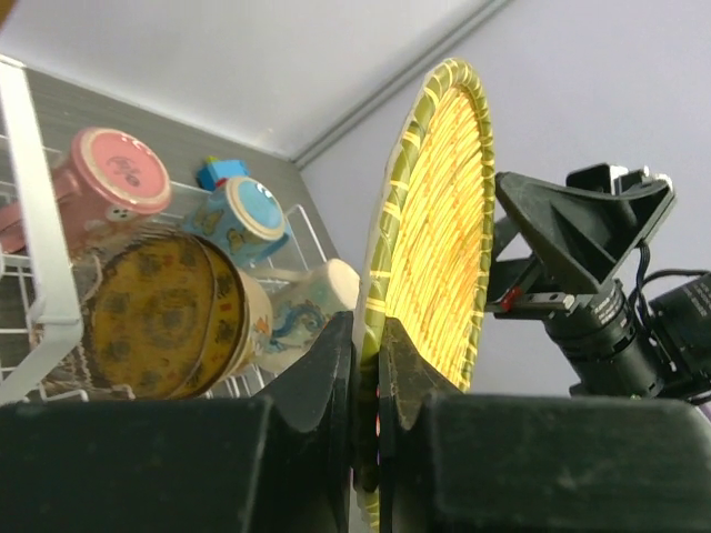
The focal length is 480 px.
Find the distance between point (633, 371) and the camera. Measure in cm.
about 33.0 centimetres

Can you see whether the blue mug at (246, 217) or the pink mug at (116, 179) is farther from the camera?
the blue mug

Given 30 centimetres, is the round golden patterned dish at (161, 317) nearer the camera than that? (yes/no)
no

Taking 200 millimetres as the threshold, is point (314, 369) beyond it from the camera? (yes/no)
no

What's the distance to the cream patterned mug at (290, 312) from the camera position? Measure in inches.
about 21.4 inches

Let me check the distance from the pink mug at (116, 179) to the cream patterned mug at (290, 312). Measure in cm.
about 22.9 centimetres

